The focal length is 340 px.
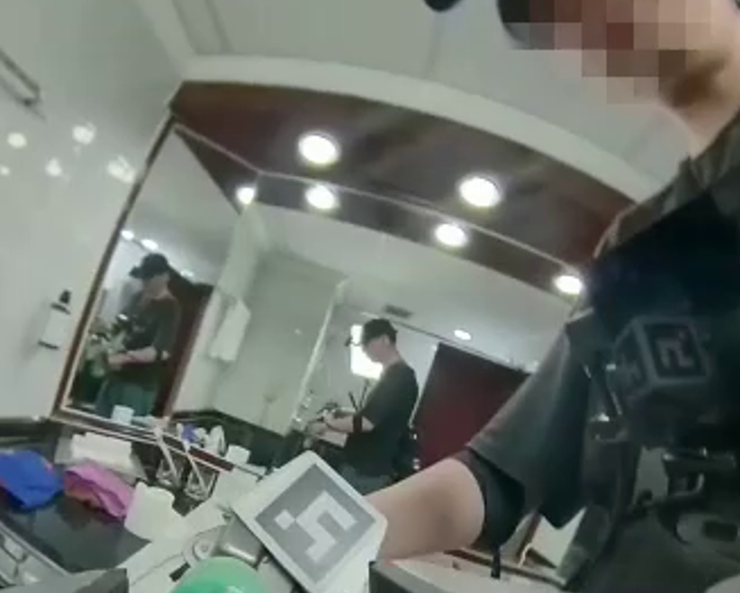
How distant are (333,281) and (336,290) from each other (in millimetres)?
69

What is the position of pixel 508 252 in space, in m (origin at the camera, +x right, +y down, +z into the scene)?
(0.503, -0.170, 1.340)

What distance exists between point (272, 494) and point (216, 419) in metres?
2.37

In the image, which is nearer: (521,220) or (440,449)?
(521,220)

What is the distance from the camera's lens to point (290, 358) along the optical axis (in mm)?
2429

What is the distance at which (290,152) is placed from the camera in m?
1.15

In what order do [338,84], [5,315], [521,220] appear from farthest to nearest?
[521,220] > [338,84] > [5,315]

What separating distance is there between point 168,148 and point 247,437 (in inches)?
77.12

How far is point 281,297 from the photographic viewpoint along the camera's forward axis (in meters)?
2.52

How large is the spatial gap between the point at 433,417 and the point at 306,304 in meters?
1.21

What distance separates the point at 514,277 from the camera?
148.8 cm

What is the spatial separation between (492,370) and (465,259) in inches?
51.14

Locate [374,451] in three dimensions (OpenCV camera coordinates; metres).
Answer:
(0.071, 0.973, 2.095)

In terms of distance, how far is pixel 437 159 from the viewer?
3.490ft

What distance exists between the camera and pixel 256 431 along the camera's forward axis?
2249 millimetres

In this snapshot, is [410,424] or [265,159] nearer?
[265,159]

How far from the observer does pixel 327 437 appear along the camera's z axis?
2.16m

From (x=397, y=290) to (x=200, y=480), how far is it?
1.91 metres

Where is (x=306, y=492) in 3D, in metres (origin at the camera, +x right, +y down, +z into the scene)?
(-0.031, 0.112, 0.175)

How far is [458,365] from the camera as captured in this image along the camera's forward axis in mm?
2485

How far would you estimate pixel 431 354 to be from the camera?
2.56 m

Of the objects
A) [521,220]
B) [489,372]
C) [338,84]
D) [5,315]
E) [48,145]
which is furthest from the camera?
[489,372]

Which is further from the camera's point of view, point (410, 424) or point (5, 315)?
point (410, 424)
